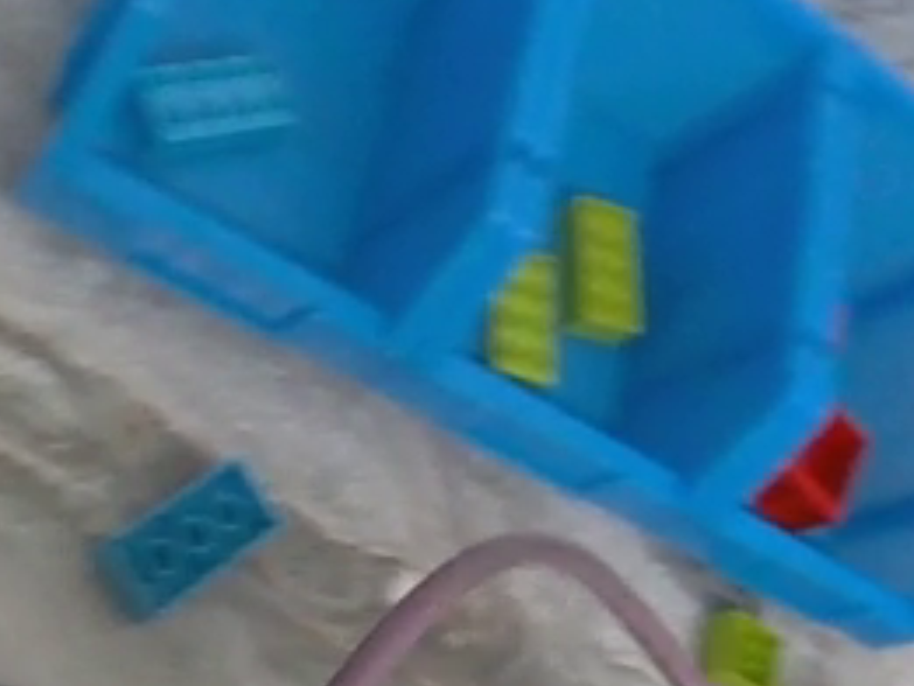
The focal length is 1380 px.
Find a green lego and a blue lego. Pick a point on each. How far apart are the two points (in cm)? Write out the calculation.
Green lego: pixel (604, 232), depth ≈ 64.5 cm
Blue lego: pixel (208, 523), depth ≈ 49.7 cm
Difference in the image plane ≈ 21.5 cm
Depth difference = 64.5 - 49.7 = 14.8 cm
Total distance = √(difference in the image plane² + depth difference²) = √(21.5² + 14.8²) = 26.1 cm
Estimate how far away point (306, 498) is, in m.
0.547
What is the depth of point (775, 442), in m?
0.559
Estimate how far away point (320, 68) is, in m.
0.599
